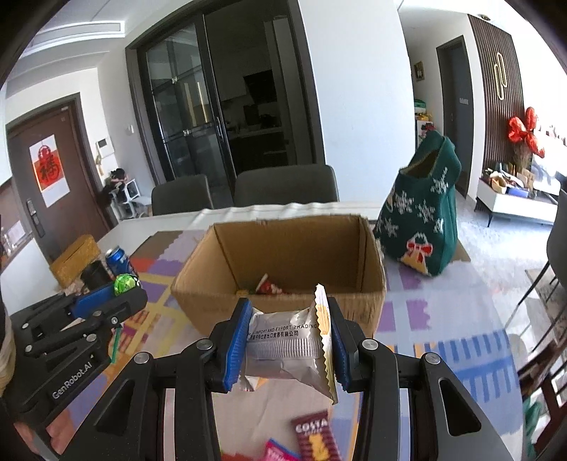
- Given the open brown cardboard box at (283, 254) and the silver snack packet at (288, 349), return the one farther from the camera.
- That's the open brown cardboard box.
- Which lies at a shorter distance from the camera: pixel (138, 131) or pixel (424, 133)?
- Pixel (138, 131) is the nearer one.
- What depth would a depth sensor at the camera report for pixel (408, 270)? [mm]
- Approximately 376 millimeters.
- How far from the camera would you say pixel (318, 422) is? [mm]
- Depth: 195 millimeters.
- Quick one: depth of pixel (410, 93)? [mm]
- I'd say 902 millimeters.
